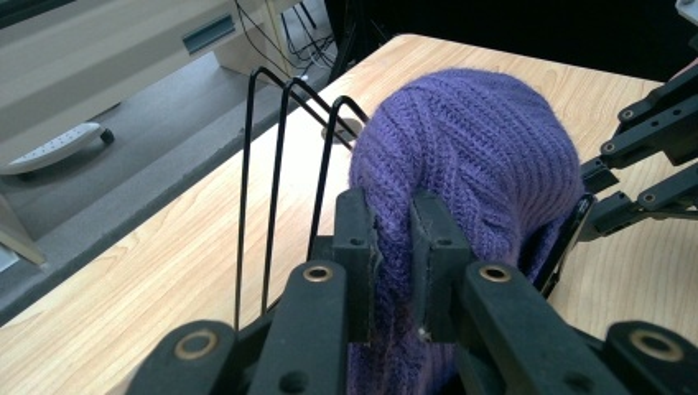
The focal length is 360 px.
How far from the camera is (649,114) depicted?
20.1 centimetres

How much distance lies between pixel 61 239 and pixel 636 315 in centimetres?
155.3

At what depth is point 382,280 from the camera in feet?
0.30

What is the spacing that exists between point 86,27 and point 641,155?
1.33m

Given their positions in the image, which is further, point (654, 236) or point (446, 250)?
point (654, 236)

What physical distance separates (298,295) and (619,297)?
27.9 centimetres

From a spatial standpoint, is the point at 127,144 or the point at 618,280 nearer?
the point at 618,280

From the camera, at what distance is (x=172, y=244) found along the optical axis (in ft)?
1.13

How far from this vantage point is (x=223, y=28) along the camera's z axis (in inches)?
52.60

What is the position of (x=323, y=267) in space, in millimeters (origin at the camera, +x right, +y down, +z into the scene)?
(-5, 14, 72)

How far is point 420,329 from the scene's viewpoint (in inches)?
3.34

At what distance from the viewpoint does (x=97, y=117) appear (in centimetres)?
176.5

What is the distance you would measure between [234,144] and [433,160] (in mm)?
1443

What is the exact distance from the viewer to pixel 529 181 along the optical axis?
0.12m

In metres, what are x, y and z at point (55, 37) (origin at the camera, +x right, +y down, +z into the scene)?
(-0.816, -0.446, 0.983)

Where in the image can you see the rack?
(275, 155)

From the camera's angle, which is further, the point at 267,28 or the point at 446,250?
the point at 267,28

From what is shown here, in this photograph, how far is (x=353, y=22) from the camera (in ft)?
4.42

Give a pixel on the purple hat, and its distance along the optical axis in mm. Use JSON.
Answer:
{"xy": [484, 148], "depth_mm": 110}
